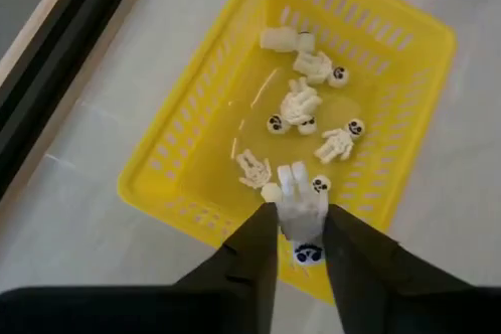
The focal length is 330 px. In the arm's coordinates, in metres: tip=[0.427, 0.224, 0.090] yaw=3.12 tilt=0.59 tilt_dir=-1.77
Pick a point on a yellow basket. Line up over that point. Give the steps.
Yellow basket: at (178, 168)
Where the gripper would land: (301, 217)
Offset right in the image ≈ -0.054 m
Offset up in the image ≈ 0.030 m
Image right, in the arm's axes = (cos(yaw), sin(yaw)) = (cos(3.12), sin(3.12)) = (-1.000, 0.022)
Image up, in the arm's axes = (-sin(yaw), cos(yaw)) = (-0.022, -1.000)
Move = offset right × image right + offset up × image up = -0.054 × (-1.000, 0.022) + 0.030 × (-0.022, -1.000) = (0.053, -0.031) m
Target = tip + move = (0.427, 0.224) + (0.053, -0.031) = (0.480, 0.193) m
Distance to move = √(0.053² + (-0.031)²) = 0.061 m
Lined up already (within 0.02 m)? 0.061 ≥ 0.02, so no
